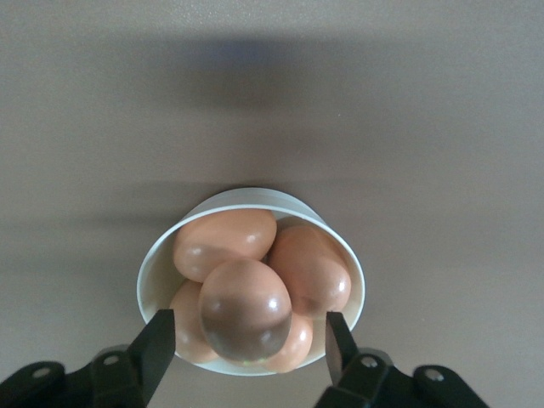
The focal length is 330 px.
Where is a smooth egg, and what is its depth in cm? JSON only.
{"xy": [244, 302], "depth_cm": 13.9}
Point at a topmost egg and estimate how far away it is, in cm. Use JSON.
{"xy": [219, 237], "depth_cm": 16.2}
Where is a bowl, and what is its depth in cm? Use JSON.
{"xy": [159, 280], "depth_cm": 18.1}
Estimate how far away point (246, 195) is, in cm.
16.7
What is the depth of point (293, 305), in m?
0.173
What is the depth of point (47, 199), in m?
0.189
